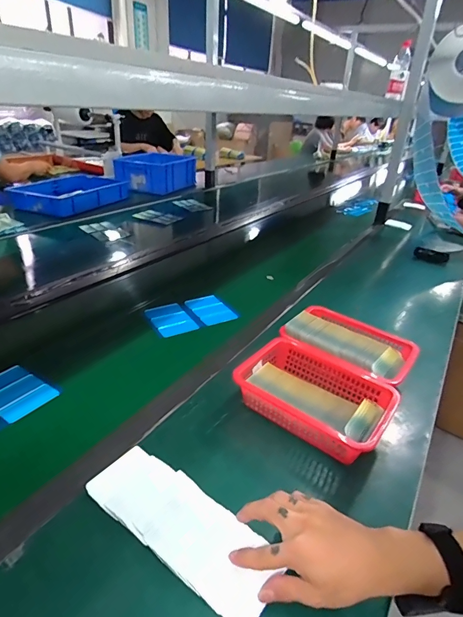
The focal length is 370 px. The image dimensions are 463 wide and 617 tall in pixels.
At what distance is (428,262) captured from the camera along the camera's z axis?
1.37 m

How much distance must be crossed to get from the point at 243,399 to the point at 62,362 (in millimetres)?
1189

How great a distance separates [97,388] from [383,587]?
0.67 metres

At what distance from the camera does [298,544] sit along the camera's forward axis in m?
0.35

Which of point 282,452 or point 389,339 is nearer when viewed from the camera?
point 282,452

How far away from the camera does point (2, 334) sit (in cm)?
145.4

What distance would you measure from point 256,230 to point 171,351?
69.15 inches

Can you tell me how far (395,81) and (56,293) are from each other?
185.3 centimetres

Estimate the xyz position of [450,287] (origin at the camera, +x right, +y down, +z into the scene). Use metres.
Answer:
(0.669, -0.065, 1.144)

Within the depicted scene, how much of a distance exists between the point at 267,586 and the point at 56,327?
1394 millimetres

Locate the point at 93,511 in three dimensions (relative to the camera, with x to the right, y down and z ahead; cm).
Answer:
(-15.8, 23.3, 42.8)

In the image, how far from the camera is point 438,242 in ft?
5.51

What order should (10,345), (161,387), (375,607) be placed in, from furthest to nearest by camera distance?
(10,345), (161,387), (375,607)

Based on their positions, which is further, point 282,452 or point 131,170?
point 131,170

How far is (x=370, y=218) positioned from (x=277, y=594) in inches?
75.97

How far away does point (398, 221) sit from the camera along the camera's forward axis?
193.8 centimetres

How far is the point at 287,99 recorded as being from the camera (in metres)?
2.03

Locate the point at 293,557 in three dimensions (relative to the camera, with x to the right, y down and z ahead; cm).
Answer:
(5.7, 23.1, 34.8)

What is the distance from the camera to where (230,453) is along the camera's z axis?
0.53 m

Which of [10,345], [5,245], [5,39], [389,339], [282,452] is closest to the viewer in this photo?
[5,39]

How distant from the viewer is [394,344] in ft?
2.34

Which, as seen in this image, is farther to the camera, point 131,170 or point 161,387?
point 131,170

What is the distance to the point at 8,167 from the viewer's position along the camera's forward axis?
1.88 m
